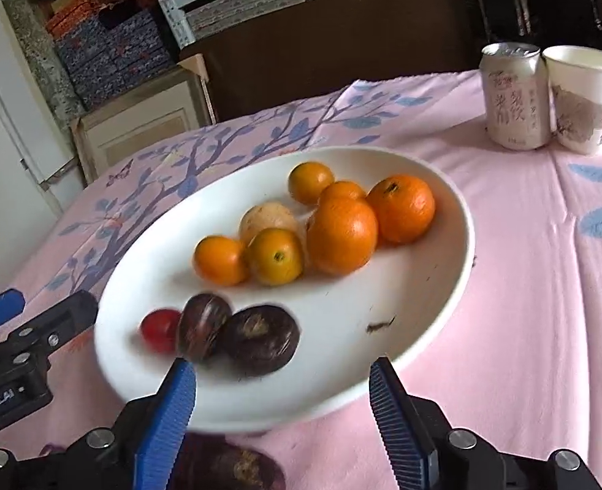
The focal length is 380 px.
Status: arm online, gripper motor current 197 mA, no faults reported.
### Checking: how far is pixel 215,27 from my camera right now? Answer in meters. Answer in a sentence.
It's about 1.073 meters away.

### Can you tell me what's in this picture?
A robot gripper is reaching toward a white dish of orange, red and dark purple fruit on a pink tablecloth, with a can and a cup behind it.

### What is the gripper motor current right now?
197 mA

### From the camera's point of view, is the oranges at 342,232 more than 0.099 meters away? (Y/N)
Y

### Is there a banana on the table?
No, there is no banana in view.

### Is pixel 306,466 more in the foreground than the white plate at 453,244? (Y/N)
Y

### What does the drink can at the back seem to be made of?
Metal, probably aluminum.

